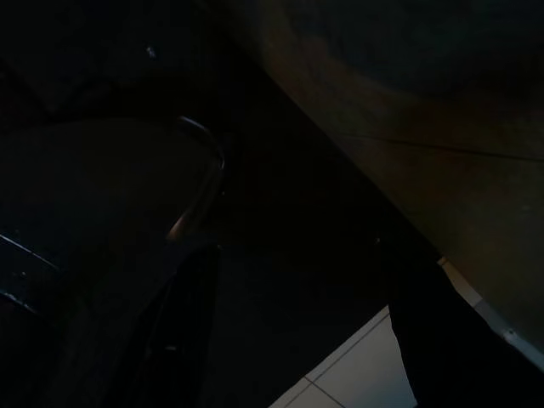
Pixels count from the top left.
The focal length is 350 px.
how far between pixel (360,357) and pixel (309,366)
(Unit: meters) Tell me briefly.
~0.104m

hey which is further back, pixel (291,351) or pixel (524,184)
Tell me briefly.
Pixel (291,351), by depth.

What's the distance to pixel (309,366) from the camera position in meters? Answer in a sentence.
It's roughly 0.680m from the lens.

Let me check the distance from pixel (295,48) to pixel (291,351). (Unit: meters) Answer in a sentence.
It comes to 0.570m.

Please tell me the depth of pixel (342,79) as seen from the camera. (Unit: meters) Tell me briefly.
Estimated at 0.252m.

Which is closest to the camera between pixel (295,48) and pixel (360,357)? Tell me briefly.
Pixel (295,48), I think.

Depth reading at pixel (392,54) in meters? Answer in a sentence.
Its depth is about 0.160m.

For the log: distance between pixel (524,184) and pixel (342,79) in meters? Tell me briefly.
Estimated: 0.138m.

